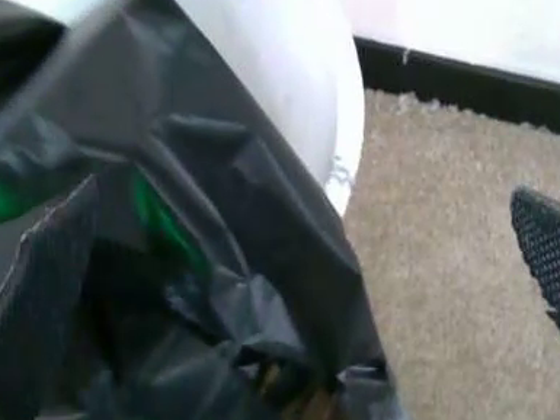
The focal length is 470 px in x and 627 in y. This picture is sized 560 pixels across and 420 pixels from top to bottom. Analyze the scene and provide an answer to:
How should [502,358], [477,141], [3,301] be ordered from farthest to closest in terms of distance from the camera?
[477,141] → [502,358] → [3,301]

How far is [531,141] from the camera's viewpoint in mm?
593

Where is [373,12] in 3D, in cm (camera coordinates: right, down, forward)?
(10.8, -17.4, 55.7)

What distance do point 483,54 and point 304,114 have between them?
0.39m

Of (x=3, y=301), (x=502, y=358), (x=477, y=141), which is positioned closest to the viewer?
(x=3, y=301)

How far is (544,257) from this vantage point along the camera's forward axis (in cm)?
11.1

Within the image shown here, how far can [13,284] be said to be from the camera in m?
0.08

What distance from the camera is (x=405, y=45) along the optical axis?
22.63 inches

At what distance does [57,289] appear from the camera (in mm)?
94

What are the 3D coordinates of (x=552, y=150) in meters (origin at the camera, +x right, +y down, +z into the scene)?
(0.326, -0.054, 0.589)

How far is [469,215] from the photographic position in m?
0.53

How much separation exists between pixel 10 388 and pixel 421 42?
1.848ft

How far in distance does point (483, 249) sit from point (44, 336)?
0.50m

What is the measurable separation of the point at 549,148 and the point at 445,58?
15.0 centimetres

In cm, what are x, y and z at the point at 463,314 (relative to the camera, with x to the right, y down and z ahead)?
(17.7, 7.6, 47.6)

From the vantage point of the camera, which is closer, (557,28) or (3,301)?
(3,301)

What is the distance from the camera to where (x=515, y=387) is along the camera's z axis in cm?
44.7

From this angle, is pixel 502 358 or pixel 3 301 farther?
pixel 502 358

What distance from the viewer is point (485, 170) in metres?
0.57

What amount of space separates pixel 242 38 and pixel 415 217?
0.951 ft

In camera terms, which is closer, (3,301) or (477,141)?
(3,301)

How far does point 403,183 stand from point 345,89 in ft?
1.16

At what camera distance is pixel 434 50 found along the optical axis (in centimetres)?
57.2
